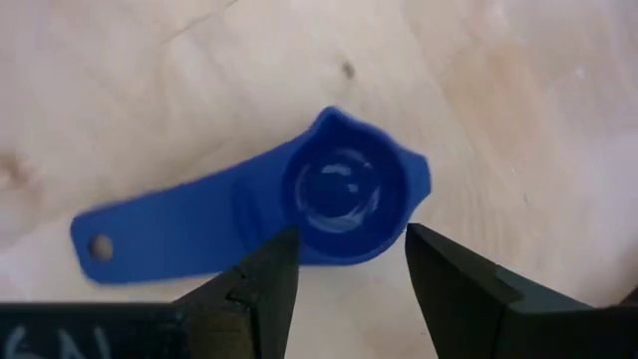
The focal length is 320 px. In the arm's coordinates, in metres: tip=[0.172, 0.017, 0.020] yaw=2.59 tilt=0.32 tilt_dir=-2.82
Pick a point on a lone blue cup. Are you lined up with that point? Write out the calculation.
Lone blue cup: pixel (348, 194)
Spot straight below the gripper: (339, 225)
Offset right in the picture ≈ 0.003 m
Offset up in the picture ≈ 0.012 m
Picture right, in the arm's axes = (cos(yaw), sin(yaw)) = (cos(2.59), sin(2.59)) = (-0.852, 0.524)
Picture up, in the arm's axes = (-sin(yaw), cos(yaw)) = (-0.524, -0.852)
Move = offset right · picture right + offset up · picture up = 0.003 · (-0.852, 0.524) + 0.012 · (-0.524, -0.852) = (-0.009, -0.009) m
Target = tip + move = (0.172, 0.017) + (-0.009, -0.009) = (0.163, 0.008) m
Length of the move = √((-0.009)² + (-0.009)²) = 0.013 m
Lined up (within 0.02 m)? 0.013 < 0.02, so yes
